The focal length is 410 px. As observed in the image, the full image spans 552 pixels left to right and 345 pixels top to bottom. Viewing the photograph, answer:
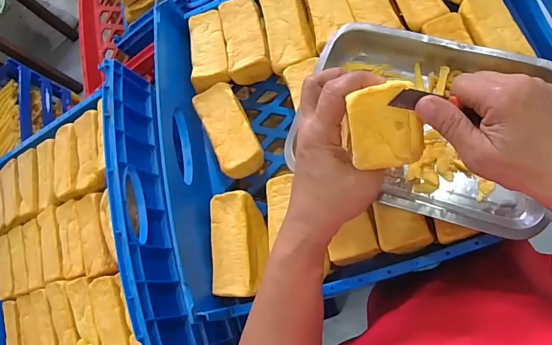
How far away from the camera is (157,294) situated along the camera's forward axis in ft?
1.97

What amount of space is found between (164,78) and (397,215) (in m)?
0.38

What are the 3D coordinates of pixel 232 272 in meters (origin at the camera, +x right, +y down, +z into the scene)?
(-0.059, 0.127, 0.512)

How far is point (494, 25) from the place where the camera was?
0.46 meters

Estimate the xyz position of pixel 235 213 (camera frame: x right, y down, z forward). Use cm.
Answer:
(-5.4, 5.3, 52.9)

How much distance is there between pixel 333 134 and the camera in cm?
31.4

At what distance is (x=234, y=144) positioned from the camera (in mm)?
547

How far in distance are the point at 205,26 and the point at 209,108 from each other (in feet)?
0.49

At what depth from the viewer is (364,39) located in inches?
19.34

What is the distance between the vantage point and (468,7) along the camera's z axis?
0.47 metres

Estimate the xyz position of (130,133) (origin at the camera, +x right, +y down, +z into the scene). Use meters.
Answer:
(-0.238, -0.059, 0.632)

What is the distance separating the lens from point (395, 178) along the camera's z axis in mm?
451

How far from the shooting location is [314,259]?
337mm

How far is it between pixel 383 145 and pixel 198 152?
0.37 metres

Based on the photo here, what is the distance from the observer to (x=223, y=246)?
52.8cm
